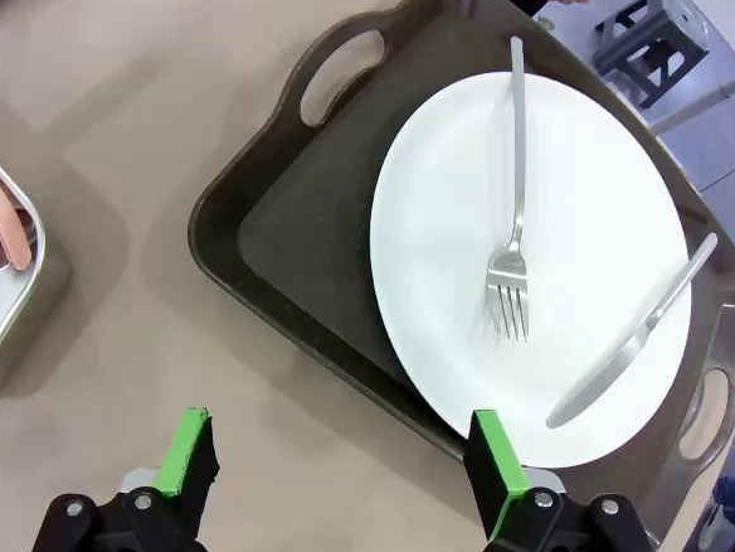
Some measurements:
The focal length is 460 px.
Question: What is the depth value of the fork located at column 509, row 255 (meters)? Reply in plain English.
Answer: The image puts the fork located at column 509, row 255 at a depth of 0.275 metres.

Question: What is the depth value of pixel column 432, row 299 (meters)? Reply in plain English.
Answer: The image puts pixel column 432, row 299 at a depth of 0.250 metres.

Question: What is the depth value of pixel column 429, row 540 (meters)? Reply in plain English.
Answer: The image puts pixel column 429, row 540 at a depth of 0.239 metres.

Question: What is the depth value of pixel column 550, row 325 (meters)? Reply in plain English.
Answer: The image puts pixel column 550, row 325 at a depth of 0.273 metres.

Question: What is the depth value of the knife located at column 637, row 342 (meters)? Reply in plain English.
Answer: The image puts the knife located at column 637, row 342 at a depth of 0.280 metres.

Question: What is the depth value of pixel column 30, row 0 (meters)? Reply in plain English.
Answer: The image puts pixel column 30, row 0 at a depth of 0.229 metres.

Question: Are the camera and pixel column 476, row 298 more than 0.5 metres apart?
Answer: No.

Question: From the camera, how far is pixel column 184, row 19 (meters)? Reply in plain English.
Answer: Measured from the camera, pixel column 184, row 19 is 0.254 metres away.

